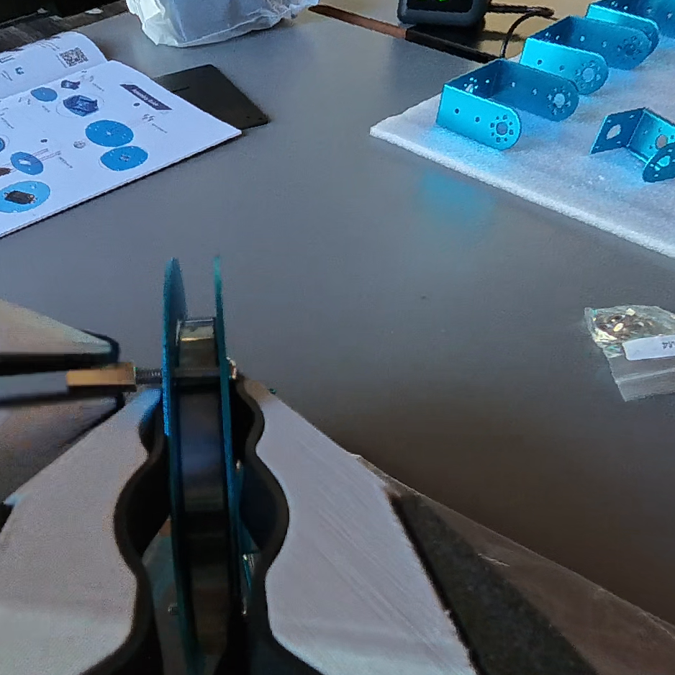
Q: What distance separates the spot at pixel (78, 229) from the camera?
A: It's roughly 366 mm from the lens.
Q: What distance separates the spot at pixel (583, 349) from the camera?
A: It's roughly 305 mm from the lens.
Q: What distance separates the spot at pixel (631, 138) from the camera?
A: It's roughly 441 mm from the lens.
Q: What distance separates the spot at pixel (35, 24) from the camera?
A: It's roughly 973 mm from the lens.
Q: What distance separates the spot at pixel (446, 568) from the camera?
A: It's roughly 83 mm from the lens.
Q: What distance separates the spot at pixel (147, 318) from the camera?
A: It's roughly 305 mm from the lens.
